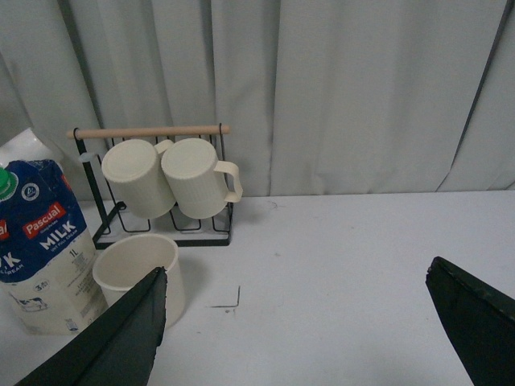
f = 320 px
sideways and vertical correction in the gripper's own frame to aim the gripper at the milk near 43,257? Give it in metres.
0.218 metres left; 0.137 metres down
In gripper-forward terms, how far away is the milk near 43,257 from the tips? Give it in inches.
6.4 inches
